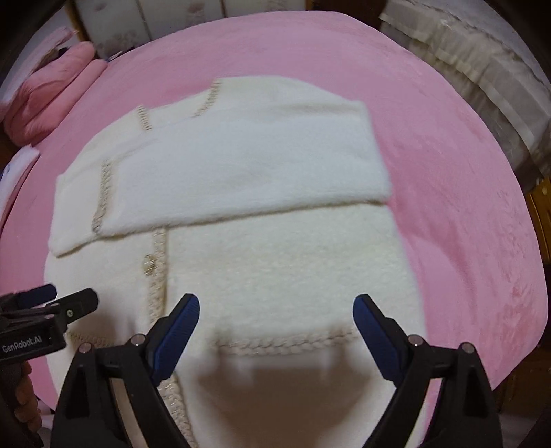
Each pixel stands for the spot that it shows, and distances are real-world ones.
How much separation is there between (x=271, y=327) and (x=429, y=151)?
1.129 feet

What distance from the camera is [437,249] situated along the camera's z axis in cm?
20.6

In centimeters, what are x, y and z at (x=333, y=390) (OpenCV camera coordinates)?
(5.1, 14.0, 15.0)

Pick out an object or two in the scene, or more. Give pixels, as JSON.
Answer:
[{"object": "rolled pink quilt", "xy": [51, 97]}]

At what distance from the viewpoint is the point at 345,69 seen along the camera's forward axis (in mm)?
353

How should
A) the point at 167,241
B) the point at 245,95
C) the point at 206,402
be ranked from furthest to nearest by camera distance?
the point at 245,95 > the point at 167,241 > the point at 206,402

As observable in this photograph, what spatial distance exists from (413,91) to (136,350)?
0.600 meters

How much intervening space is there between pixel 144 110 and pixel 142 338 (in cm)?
44.4

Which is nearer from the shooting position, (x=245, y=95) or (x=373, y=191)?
(x=373, y=191)

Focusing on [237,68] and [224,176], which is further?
[237,68]

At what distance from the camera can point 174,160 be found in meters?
0.247

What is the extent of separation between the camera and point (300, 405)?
0.146m

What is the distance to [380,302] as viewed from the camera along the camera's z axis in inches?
7.08

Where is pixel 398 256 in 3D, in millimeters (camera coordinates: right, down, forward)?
(128, 21, 197)

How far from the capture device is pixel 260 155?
0.239 m

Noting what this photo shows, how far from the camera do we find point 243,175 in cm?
23.1

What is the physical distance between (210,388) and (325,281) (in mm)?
153

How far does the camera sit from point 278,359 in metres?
0.166
